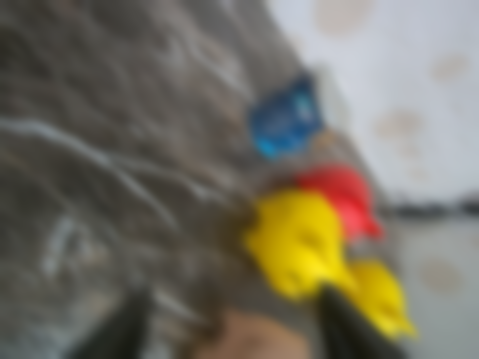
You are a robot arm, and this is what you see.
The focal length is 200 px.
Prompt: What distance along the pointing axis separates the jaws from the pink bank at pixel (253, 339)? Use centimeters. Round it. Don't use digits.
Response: Four centimetres.

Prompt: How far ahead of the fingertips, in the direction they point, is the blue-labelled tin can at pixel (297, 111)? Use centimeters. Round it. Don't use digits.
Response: Nineteen centimetres.

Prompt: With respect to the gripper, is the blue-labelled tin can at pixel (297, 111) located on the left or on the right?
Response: Right.

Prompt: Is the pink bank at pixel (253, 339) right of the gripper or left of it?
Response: Right.

